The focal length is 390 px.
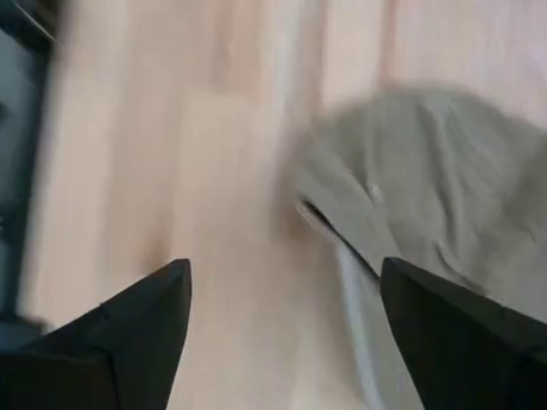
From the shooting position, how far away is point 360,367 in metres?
0.213

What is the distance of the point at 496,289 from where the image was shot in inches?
9.72

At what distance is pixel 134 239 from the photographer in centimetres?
25.4

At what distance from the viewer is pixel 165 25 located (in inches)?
10.49

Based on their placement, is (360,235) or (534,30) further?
(534,30)

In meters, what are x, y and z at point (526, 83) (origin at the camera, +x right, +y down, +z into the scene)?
(0.177, -0.086, 0.283)

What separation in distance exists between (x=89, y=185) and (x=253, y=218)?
4.50 inches

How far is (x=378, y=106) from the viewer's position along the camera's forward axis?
263 mm

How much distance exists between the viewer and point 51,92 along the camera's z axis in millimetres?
257

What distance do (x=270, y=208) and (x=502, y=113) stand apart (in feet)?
0.560

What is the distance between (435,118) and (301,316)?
16.0 centimetres

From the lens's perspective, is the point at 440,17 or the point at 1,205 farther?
the point at 440,17

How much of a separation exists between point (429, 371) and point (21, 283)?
0.261 meters

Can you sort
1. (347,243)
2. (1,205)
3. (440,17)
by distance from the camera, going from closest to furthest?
1. (347,243)
2. (1,205)
3. (440,17)

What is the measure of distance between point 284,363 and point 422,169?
15.8 centimetres

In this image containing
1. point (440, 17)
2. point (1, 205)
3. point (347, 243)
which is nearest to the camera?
point (347, 243)

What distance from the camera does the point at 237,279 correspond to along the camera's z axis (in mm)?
258

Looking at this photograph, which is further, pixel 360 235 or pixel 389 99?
pixel 389 99

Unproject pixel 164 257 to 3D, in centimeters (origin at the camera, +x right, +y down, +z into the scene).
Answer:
(-7.4, 3.5, 25.5)

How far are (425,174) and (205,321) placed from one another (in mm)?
176

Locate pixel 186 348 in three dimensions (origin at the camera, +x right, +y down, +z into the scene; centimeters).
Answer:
(-5.9, 9.6, 25.2)

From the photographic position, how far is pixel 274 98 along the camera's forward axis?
0.881ft

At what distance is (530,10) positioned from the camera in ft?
0.944
